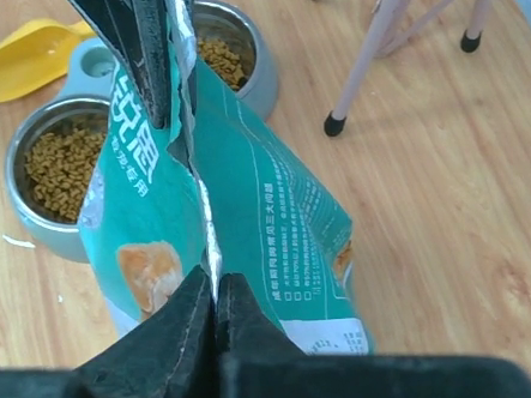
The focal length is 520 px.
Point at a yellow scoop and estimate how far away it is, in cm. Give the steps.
Position in the image: (23, 64)
Opposite edges: (11, 35), (46, 83)
Apparent size = sqrt((46 - 11)^2 + (83 - 35)^2) = 59 px
True size: about 5.9 cm
Depth = focal length * true size / apparent size = 520 * 5.9 / 59 = 52.0 cm
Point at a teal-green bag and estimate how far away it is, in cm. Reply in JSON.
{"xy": [281, 222], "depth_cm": 21.4}
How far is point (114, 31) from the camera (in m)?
0.184
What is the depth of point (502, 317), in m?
0.481
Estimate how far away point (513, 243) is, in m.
0.502
